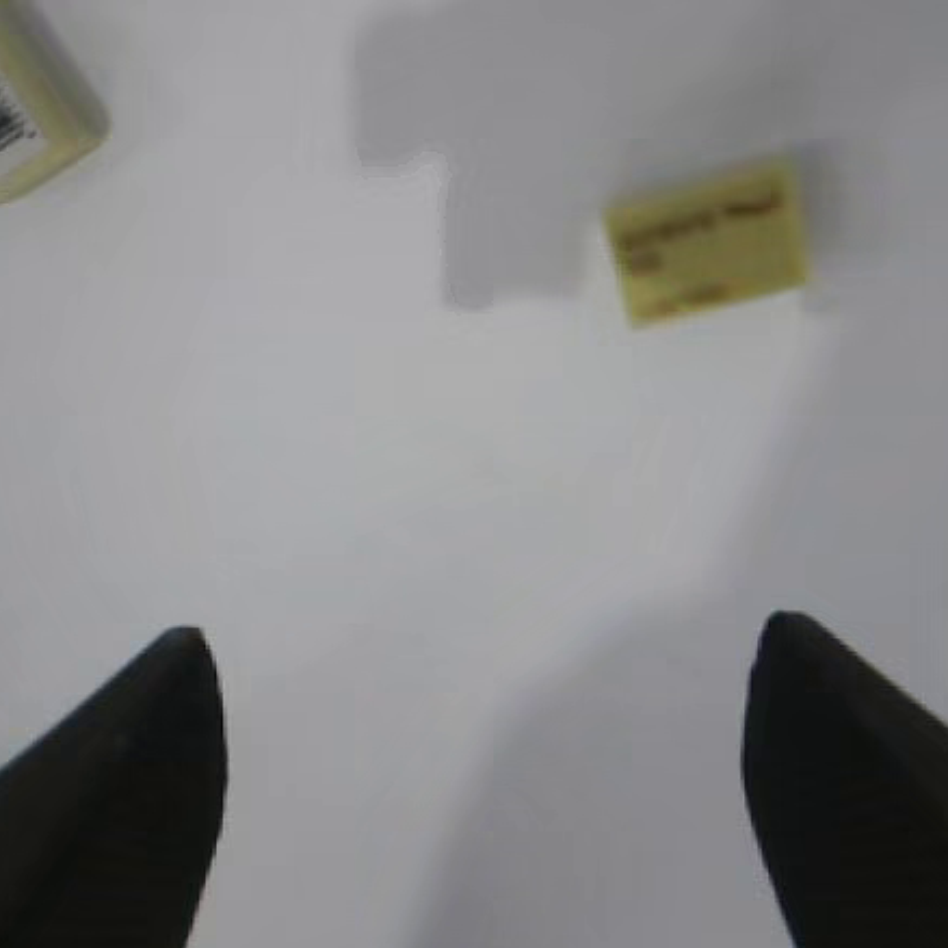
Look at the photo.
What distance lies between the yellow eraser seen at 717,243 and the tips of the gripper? 9.7 cm
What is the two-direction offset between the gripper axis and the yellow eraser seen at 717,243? right 4.1 cm, up 3.5 cm
